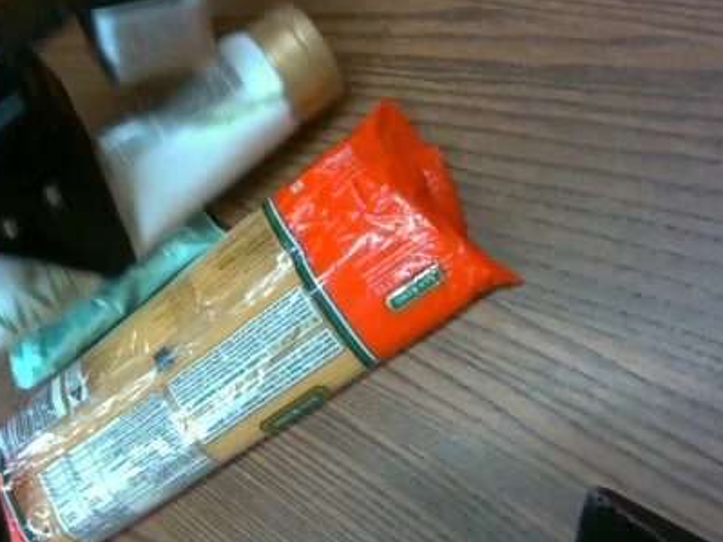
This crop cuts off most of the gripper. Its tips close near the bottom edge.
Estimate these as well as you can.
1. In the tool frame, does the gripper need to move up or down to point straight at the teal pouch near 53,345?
down
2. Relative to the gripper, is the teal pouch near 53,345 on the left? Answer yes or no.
yes
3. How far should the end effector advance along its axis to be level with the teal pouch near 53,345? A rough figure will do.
approx. 19 cm
